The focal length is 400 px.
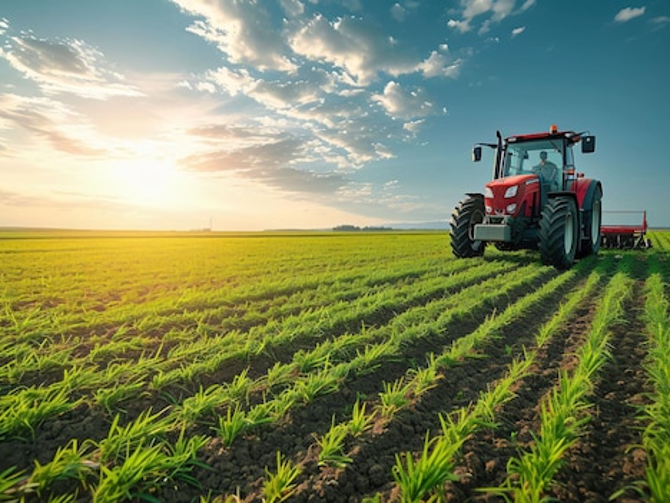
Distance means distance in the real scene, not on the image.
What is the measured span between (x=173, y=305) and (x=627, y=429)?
232 inches

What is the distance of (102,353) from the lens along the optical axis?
14.0 feet

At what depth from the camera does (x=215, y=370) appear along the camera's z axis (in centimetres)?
390

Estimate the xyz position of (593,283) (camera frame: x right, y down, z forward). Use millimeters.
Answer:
(5524, 679, 8570)

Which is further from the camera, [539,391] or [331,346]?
[331,346]

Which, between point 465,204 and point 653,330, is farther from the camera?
point 465,204

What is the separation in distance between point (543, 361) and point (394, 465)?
7.99ft

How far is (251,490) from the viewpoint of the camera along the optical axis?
2.30 metres

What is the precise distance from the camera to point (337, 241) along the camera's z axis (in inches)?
1305

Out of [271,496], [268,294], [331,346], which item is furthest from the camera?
[268,294]

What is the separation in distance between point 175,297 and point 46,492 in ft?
17.4

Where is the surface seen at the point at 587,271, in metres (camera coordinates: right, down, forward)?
(6.58, 0.53, 10.45)

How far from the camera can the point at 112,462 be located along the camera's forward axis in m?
2.48

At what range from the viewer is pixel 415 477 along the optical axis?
212 centimetres

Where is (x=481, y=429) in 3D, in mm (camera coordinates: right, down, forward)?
(1027, 1244, 2810)

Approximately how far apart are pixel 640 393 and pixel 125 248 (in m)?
25.4

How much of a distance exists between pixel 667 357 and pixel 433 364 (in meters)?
2.12

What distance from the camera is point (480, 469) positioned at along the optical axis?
2.42 metres

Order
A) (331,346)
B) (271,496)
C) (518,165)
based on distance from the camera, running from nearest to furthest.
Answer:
1. (271,496)
2. (331,346)
3. (518,165)

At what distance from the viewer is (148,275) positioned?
1067 centimetres

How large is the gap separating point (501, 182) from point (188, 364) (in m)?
9.21

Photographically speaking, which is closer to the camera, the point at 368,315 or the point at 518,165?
the point at 368,315

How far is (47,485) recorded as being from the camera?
2.21 metres
